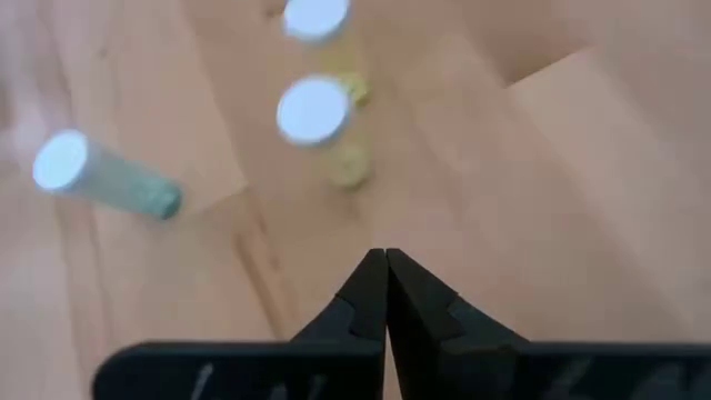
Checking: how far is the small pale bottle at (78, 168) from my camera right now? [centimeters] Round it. About 14 centimeters
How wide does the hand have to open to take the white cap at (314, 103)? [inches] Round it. About 1 inch
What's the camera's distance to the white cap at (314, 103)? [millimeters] About 131 millimeters
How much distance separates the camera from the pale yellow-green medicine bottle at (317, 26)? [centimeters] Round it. About 14 centimeters
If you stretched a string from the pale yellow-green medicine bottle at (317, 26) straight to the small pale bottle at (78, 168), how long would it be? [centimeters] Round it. About 11 centimeters
